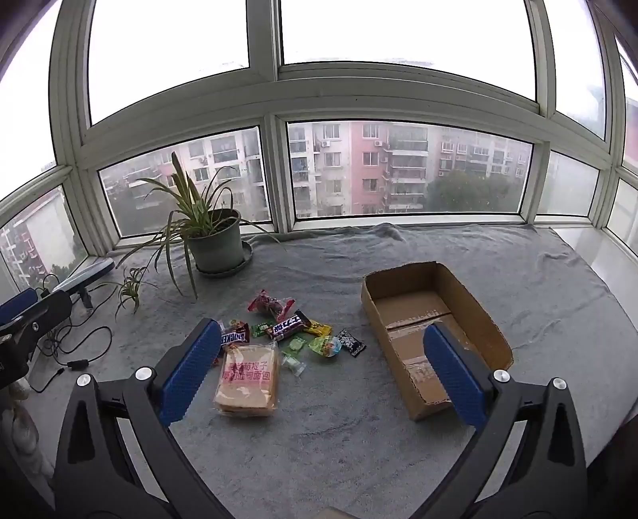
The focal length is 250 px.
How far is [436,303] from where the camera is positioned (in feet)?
1.413

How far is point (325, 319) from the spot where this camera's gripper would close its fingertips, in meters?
0.312

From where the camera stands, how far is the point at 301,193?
0.678 m

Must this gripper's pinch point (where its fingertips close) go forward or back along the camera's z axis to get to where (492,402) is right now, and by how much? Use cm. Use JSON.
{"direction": "back", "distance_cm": 7.4}

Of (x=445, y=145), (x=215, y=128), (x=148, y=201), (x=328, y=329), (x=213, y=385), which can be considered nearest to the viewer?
(x=213, y=385)

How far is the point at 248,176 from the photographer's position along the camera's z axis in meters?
0.641

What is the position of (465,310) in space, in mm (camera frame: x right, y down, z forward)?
(255, 103, 370)

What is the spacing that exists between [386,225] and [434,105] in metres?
0.354

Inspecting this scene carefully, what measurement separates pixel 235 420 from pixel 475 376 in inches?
12.98

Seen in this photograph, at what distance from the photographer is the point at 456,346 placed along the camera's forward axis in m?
0.084

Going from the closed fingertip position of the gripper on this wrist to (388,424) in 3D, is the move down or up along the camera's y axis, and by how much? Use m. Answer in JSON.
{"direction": "down", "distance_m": 0.192}

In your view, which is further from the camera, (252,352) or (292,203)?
(292,203)

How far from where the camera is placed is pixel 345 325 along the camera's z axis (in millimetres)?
414

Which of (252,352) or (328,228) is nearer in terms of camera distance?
(252,352)

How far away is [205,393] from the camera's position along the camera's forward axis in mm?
303

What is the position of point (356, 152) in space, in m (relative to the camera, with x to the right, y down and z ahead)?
(0.097, -0.267, 0.615)

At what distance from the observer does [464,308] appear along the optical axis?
0.373 m

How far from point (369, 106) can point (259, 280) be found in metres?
0.470

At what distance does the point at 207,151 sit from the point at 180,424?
0.642 m

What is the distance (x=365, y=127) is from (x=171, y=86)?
54.3cm

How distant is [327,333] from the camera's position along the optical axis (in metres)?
0.398

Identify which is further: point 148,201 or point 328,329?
point 148,201

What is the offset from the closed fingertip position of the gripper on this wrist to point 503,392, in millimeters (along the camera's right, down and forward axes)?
(60, 10, -74)

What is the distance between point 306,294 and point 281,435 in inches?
11.04

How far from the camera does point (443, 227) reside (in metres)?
0.682

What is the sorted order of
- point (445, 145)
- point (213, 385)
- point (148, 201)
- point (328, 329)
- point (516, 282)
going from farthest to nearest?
point (148, 201) > point (445, 145) > point (516, 282) > point (328, 329) > point (213, 385)

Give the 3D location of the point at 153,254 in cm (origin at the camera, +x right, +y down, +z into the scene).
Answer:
(-52.8, 0.7, 64.8)
